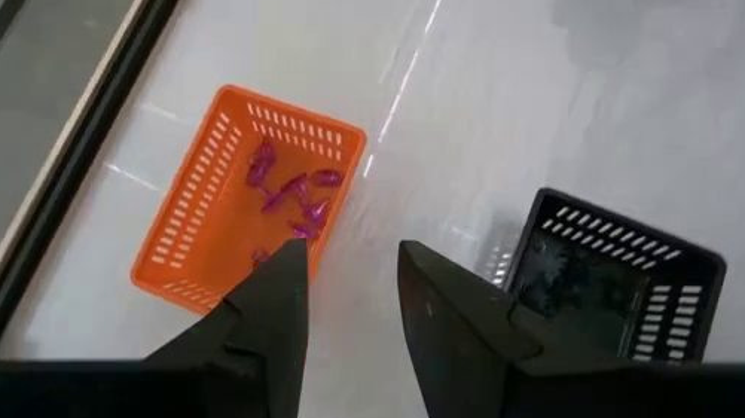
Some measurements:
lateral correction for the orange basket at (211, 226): left
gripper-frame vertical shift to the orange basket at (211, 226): 10.8 cm down
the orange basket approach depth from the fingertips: 24.3 cm
